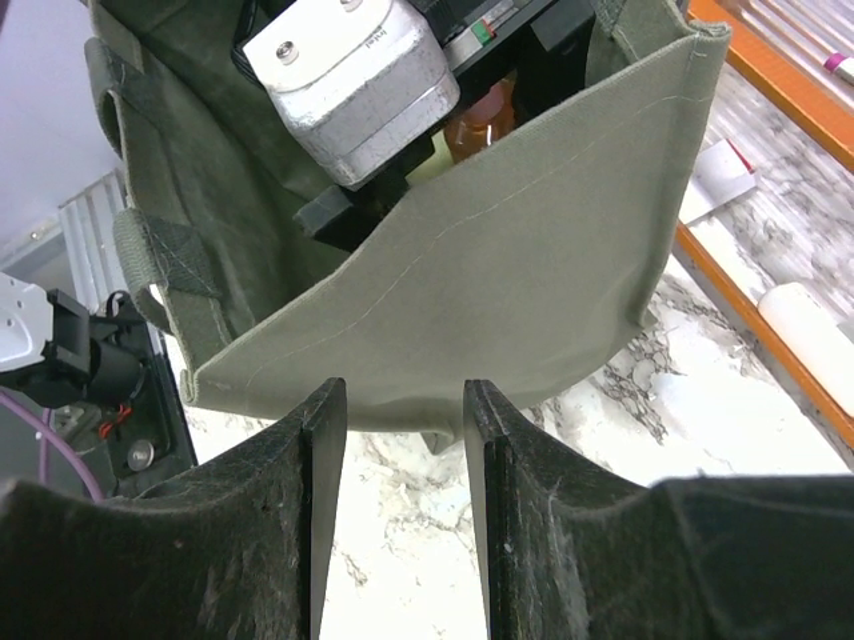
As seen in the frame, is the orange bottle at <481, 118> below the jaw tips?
no

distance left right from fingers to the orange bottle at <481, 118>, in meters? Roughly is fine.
0.04 meters right

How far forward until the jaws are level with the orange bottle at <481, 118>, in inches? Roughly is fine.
about 9 inches

